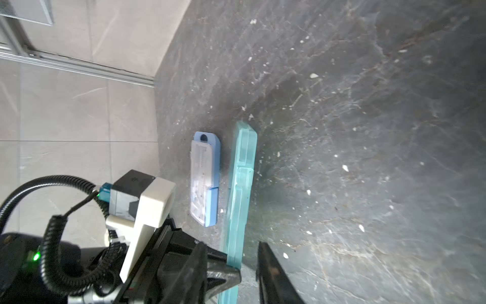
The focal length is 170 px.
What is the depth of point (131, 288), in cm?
15.1
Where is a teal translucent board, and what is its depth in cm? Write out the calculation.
Pixel: (231, 247)
Endpoints: (229, 193), (250, 196)
Span in pixels = √((250 - 229)² + (196 - 193)²) = 21 px
Real span ≈ 2.0 cm
Distance from the camera = focal length × real span / span in pixels = 170 × 2.0 / 21 = 16.2 cm
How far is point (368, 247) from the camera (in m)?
0.17
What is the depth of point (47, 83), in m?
0.63
